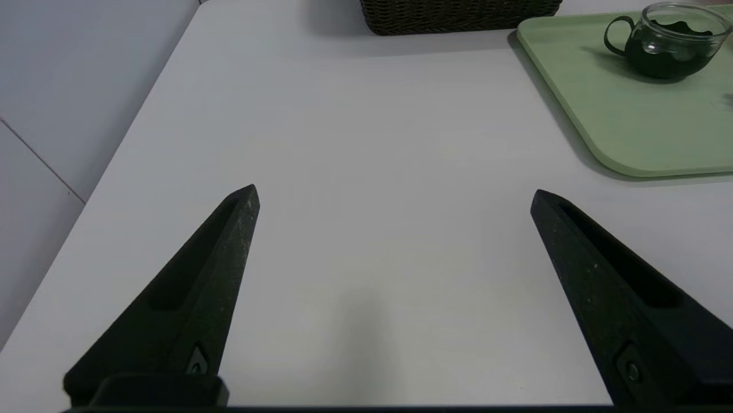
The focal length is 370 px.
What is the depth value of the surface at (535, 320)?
I'd say 0.225 metres.

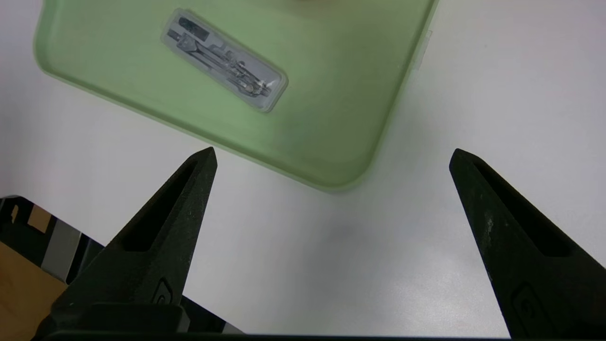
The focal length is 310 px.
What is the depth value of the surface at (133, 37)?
I'd say 0.302 metres.

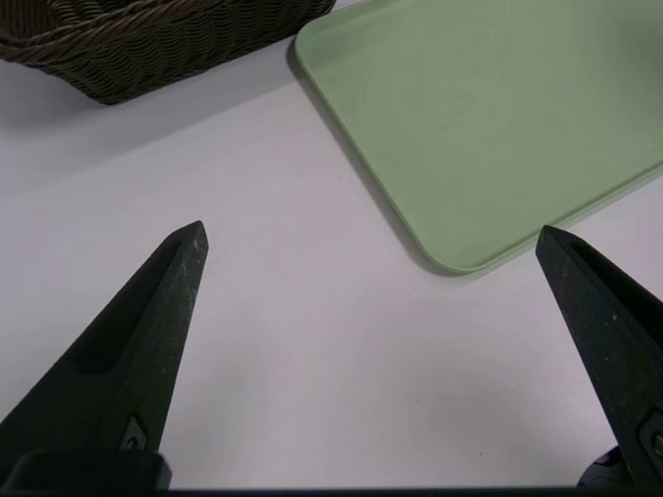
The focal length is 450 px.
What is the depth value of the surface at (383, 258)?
I'd say 0.334 metres.

